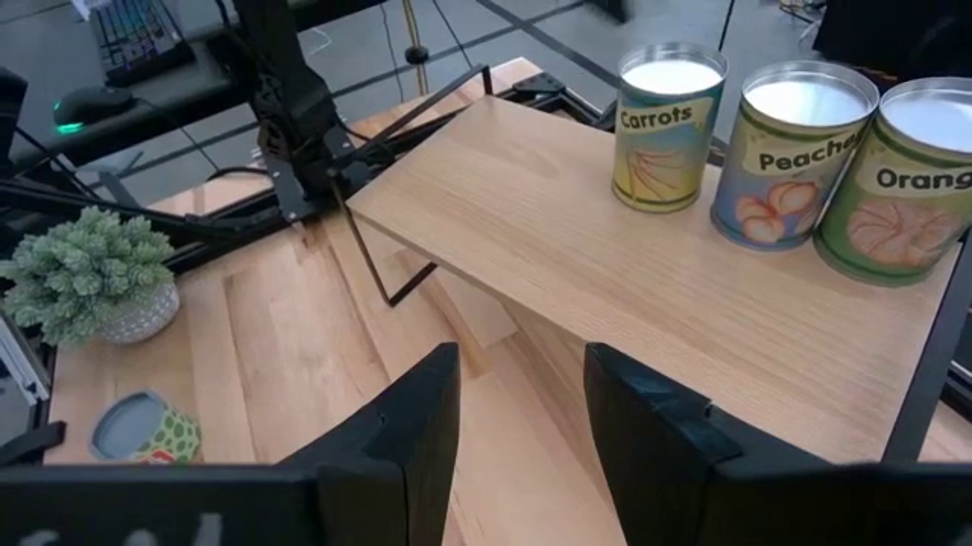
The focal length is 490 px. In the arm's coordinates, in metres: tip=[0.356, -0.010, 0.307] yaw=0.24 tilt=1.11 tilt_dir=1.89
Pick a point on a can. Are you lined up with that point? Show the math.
Can: pixel (673, 73)
Going straight down, the gripper lands: below the picture
Gap right in the picture ~ 0.103 m
Gap up in the picture ~ 0.251 m
Picture right, in the arm's axes = (cos(yaw), sin(yaw)) = (cos(0.24), sin(0.24)) = (0.971, 0.238)
Picture up, in the arm's axes = (-sin(yaw), cos(yaw)) = (-0.238, 0.971)
Move = gap right * picture right + gap up * picture up = 0.103 * (0.971, 0.238) + 0.251 * (-0.238, 0.971) = (0.040, 0.268) m
Goal = tip + move = (0.356, -0.010) + (0.040, 0.268) = (0.396, 0.258) m
Length of the move = sqrt(0.040**2 + 0.268**2) = 0.271 m
Lined up (within 0.02 m)? 0.271 >= 0.02, so no
